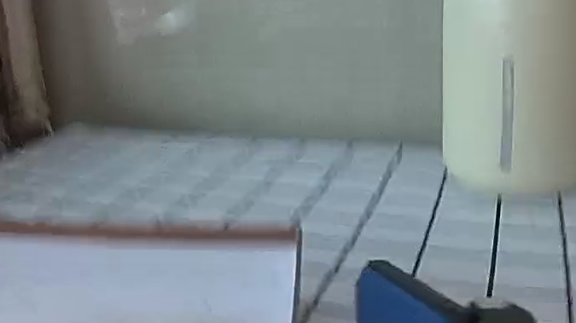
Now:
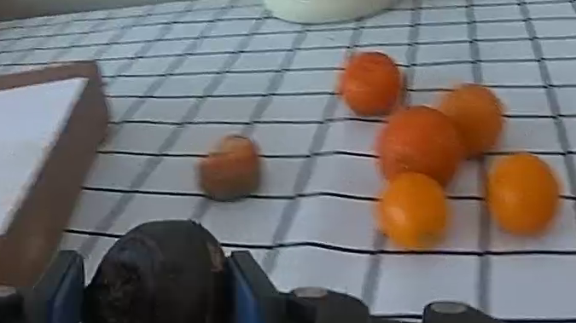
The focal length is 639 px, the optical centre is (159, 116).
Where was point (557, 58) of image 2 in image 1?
out of view
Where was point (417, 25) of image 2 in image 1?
out of view
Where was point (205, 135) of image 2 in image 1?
out of view
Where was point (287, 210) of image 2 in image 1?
out of view
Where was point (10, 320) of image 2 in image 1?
on the gripper
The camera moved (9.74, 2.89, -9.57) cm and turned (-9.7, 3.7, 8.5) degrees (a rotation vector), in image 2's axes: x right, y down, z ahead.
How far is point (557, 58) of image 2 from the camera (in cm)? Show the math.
Match in image 1: out of view, so can't triangulate
Depth by eye ≈ 37.3 cm
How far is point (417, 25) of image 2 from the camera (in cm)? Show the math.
Match in image 1: out of view, so can't triangulate
Depth by eye ≈ 47.8 cm
